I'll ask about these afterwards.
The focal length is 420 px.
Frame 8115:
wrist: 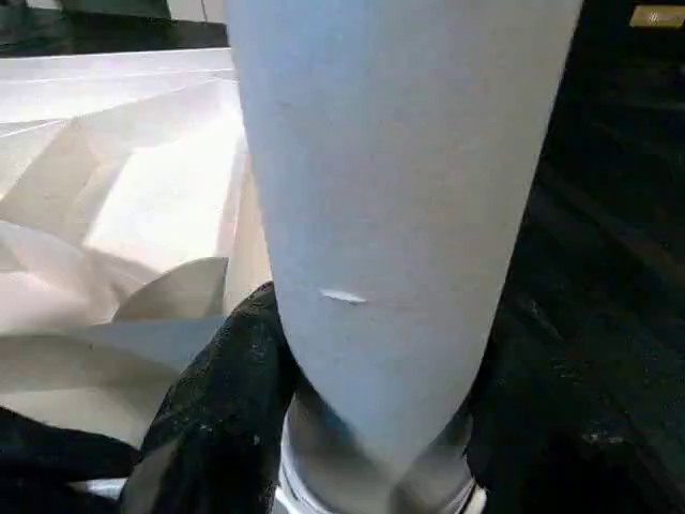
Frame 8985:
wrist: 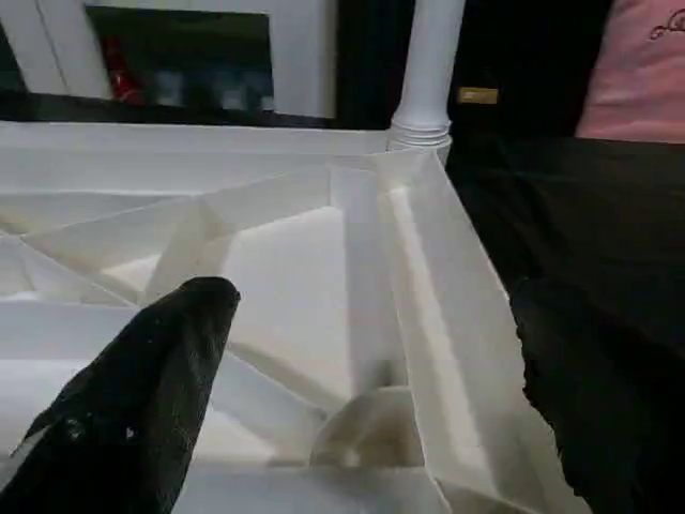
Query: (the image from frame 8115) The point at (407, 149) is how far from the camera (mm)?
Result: 53 mm
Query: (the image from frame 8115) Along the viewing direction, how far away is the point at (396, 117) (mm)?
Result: 50 mm
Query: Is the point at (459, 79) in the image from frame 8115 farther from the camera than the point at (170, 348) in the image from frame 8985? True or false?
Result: false
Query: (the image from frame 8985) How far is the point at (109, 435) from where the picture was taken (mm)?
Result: 53 mm
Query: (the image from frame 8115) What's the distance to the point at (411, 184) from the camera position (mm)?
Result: 55 mm
